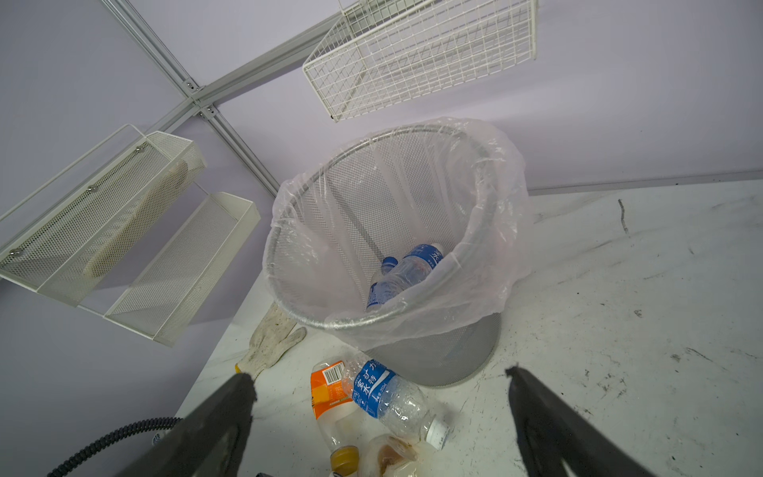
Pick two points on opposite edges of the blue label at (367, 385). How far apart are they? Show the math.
Real size ≈ 4.3 cm
Edge pixels: (355, 380), (382, 392)
Size in the image = √((382 - 355)² + (392 - 380)²) = 30 px
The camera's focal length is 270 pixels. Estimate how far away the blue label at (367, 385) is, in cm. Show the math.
Depth = focal length × real size / size in the image = 270 × 4.3 / 30 = 38.7 cm
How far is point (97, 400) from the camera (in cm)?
53.1
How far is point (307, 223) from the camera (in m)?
0.370
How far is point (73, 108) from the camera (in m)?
0.513
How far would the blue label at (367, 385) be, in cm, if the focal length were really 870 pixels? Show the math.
Depth = focal length × real size / size in the image = 870 × 4.3 / 30 = 124.7 cm
